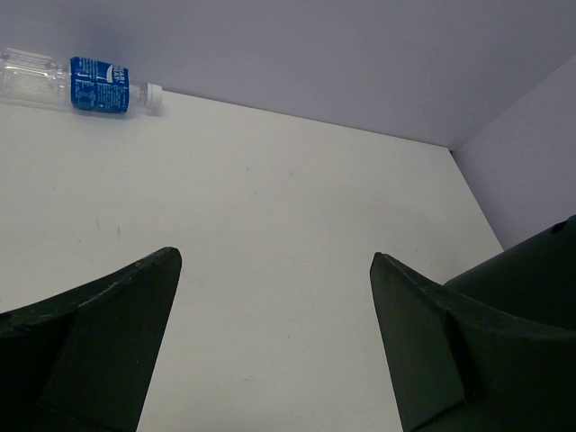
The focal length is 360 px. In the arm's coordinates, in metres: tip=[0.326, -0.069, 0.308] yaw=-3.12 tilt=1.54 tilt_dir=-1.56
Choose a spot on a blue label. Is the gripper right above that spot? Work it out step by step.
Blue label: at (101, 85)
Going straight down, the gripper lands at: (155, 390)
Offset right in the picture ≈ -0.161 m
Offset up in the picture ≈ 0.340 m
Picture right, in the arm's axes = (cos(yaw), sin(yaw)) = (cos(-3.12), sin(-3.12)) = (-1.000, -0.022)
Picture up, in the arm's axes = (-sin(yaw), cos(yaw)) = (0.022, -1.000)
Move = offset right × picture right + offset up × picture up = -0.161 × (-1.000, -0.022) + 0.340 × (0.022, -1.000) = (0.168, -0.336) m
Target = tip + move = (0.326, -0.069) + (0.168, -0.336) = (0.494, -0.405) m
Distance to move = √(0.168² + (-0.336)²) = 0.376 m
Lined up (within 0.02 m)? 0.376 ≥ 0.02, so no
